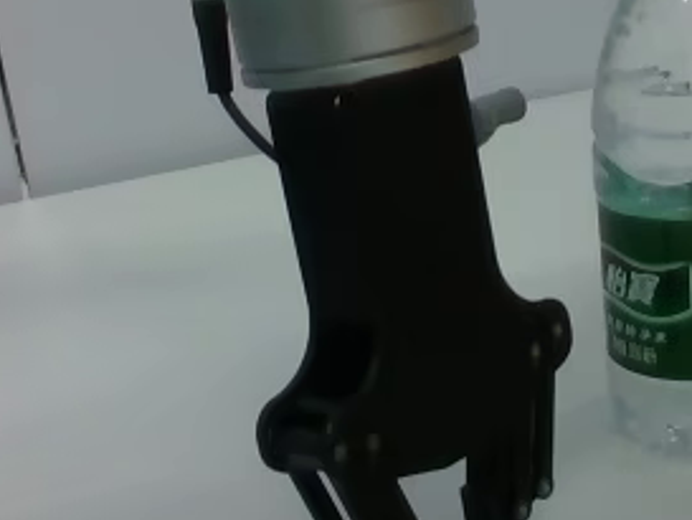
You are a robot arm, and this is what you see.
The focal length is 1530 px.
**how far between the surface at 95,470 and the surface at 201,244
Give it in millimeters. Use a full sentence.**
The segment joining the surface at 95,470 and the surface at 201,244 has a length of 229 mm.

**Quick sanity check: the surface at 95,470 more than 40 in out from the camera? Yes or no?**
no

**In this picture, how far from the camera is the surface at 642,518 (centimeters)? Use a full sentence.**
The range from the camera to the surface at 642,518 is 44.8 cm.

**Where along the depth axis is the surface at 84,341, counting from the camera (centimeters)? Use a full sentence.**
The distance from the camera to the surface at 84,341 is 64.1 cm.

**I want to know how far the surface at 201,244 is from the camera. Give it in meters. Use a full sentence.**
Along the camera's viewing axis, the surface at 201,244 is 0.742 m out.

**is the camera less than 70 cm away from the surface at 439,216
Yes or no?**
yes

